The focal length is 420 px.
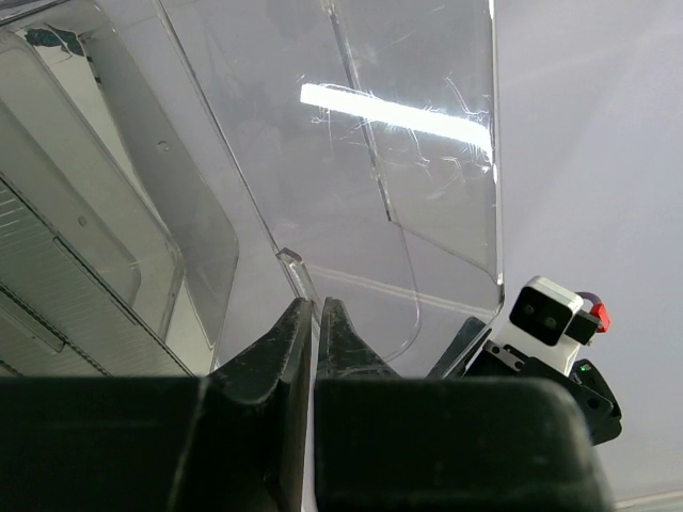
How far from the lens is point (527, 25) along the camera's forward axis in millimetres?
562

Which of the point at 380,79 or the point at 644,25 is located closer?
the point at 380,79

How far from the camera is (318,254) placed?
11.32 inches

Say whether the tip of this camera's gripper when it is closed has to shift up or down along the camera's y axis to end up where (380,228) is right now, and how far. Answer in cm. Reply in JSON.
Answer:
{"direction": "up", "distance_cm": 3.8}

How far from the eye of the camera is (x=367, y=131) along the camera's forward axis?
250 millimetres

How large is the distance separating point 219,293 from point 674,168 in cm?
67.7

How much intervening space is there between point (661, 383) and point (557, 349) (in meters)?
0.569

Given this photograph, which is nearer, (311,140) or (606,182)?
(311,140)

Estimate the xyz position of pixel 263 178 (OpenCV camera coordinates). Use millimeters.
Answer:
(-46, -53, 274)

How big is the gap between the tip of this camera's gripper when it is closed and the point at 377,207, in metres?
0.139

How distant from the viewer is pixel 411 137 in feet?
0.816

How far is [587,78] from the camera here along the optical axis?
0.577 m

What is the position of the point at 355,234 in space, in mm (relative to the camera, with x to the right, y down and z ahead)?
(15, -17, 282)

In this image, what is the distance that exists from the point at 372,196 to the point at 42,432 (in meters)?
0.249

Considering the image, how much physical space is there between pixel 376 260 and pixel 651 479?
2.792 ft

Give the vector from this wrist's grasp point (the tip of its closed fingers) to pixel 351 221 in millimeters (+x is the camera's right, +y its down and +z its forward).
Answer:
(18, -43, 131)

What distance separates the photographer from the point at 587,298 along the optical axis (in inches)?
13.12

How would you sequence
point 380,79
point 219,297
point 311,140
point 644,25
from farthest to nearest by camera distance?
point 644,25
point 219,297
point 311,140
point 380,79

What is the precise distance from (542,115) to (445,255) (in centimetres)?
44.1

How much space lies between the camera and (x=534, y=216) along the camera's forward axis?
63.7 cm

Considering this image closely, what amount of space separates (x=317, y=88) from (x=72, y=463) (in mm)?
237

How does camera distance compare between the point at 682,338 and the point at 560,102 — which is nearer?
the point at 560,102

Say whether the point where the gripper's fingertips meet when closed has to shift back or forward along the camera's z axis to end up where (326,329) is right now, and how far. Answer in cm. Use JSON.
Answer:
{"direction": "back", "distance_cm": 4.0}

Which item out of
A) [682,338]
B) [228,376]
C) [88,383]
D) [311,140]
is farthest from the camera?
[682,338]

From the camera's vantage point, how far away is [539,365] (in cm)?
31.5

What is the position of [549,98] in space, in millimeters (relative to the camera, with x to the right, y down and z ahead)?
(305, -229, 588)

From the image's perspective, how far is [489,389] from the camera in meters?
0.034
